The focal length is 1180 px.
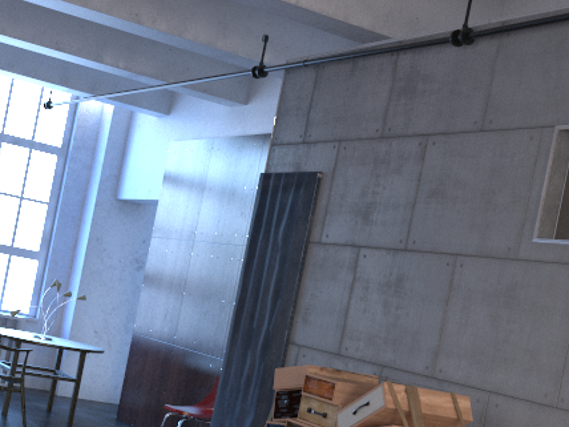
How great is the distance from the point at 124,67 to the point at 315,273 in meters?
4.12

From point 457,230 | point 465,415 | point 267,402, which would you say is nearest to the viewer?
point 465,415

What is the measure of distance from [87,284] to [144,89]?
3.99 meters

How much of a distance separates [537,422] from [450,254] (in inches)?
48.9

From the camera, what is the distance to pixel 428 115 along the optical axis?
7.11m

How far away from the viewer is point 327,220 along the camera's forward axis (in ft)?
25.8

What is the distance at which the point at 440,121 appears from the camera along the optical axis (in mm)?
6980

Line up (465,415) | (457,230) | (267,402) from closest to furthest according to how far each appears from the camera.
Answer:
(465,415) → (457,230) → (267,402)

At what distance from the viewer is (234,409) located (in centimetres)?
834

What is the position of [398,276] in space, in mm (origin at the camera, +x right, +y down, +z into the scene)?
(674, 374, 7009)

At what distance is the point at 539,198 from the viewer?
6078 mm

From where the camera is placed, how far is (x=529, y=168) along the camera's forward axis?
244 inches

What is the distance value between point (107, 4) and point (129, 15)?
0.19 m

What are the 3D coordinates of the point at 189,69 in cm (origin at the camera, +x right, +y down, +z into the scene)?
(-92, -137, 1147)

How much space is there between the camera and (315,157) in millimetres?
8184

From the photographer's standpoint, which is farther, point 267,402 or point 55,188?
point 55,188

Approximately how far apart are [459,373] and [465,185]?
1.06m

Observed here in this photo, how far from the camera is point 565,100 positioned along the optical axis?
239 inches

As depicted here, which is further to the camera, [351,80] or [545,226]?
[351,80]

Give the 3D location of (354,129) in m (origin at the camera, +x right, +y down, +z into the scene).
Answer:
(0.45, -0.54, 7.81)

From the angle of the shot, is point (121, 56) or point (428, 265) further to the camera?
point (121, 56)

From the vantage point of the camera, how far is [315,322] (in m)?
7.71

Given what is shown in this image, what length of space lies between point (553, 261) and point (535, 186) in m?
0.45
